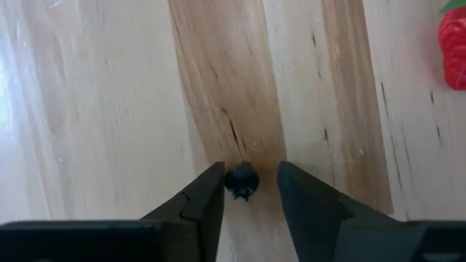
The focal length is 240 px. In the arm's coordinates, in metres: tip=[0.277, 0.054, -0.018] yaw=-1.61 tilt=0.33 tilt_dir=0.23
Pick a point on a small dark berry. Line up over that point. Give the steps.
Small dark berry: pixel (242, 180)
Where the gripper would land: (256, 174)
Offset right in the picture: about -0.006 m
Offset up in the picture: about -0.001 m
Picture right, in the arm's axes = (cos(yaw), sin(yaw)) = (cos(-1.61), sin(-1.61)) = (-0.039, -0.999)
Picture up, in the arm's axes = (-sin(yaw), cos(yaw)) = (0.999, -0.039)
Move = offset right * picture right + offset up * picture up = -0.006 * (-0.039, -0.999) + (-0.001) * (0.999, -0.039) = (-0.001, 0.006) m
Target = tip + move = (0.277, 0.054) + (-0.001, 0.006) = (0.276, 0.060) m
Length of the move = sqrt((-0.001)^2 + 0.006^2) = 0.006 m
Lined up before moving (within 0.02 m)? 0.006 < 0.02, so yes
